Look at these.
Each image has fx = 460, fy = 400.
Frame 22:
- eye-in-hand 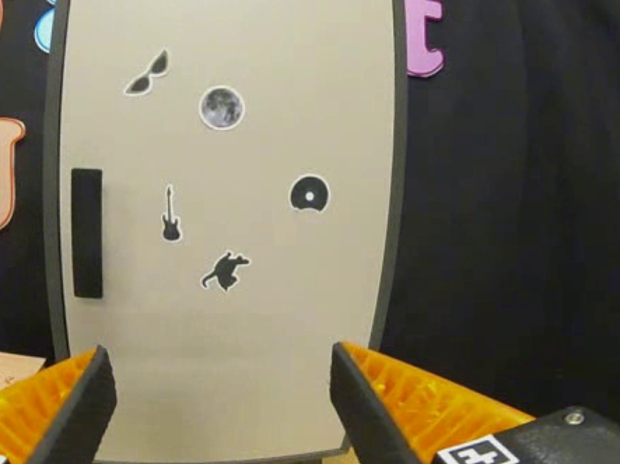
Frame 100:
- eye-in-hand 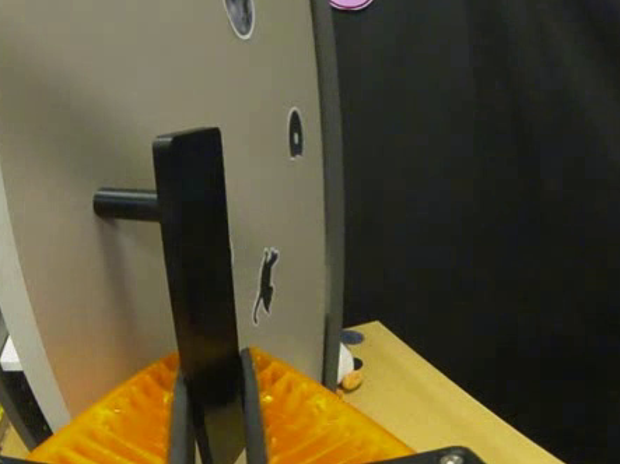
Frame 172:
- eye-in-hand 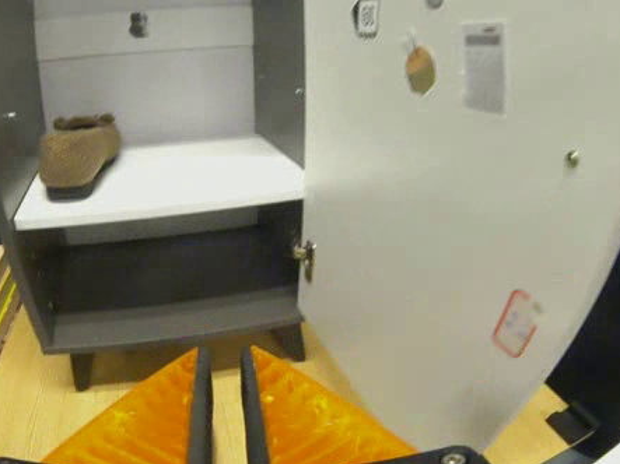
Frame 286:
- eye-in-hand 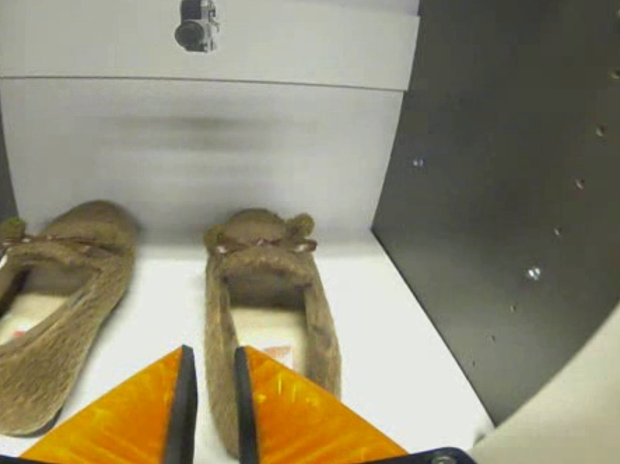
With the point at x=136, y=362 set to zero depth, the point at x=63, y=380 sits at -2.8 in.
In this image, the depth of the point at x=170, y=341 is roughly 12.2 in.
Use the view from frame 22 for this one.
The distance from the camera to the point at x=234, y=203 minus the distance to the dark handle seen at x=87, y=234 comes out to 2.5 in.
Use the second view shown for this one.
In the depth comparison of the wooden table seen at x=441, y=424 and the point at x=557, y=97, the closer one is the wooden table seen at x=441, y=424.
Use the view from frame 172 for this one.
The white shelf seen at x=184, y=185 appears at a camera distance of 20.8 in.
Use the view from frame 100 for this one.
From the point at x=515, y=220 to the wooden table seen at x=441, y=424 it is 26.3 in.
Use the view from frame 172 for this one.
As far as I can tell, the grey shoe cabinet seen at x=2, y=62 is 15.2 in from the camera.
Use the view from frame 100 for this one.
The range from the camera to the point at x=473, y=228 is 47.7 in.
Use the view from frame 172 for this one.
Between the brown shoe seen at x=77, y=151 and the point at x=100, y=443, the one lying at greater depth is the brown shoe seen at x=77, y=151.
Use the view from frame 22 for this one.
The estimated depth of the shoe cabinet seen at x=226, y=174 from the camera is 16.9 in.
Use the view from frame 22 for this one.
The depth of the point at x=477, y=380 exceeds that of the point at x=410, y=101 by 8.2 in.
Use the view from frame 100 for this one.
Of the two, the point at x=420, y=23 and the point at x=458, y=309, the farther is the point at x=458, y=309.
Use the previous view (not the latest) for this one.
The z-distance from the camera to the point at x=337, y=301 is 20.1 in.
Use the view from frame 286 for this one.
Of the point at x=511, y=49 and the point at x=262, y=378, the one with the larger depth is the point at x=511, y=49.
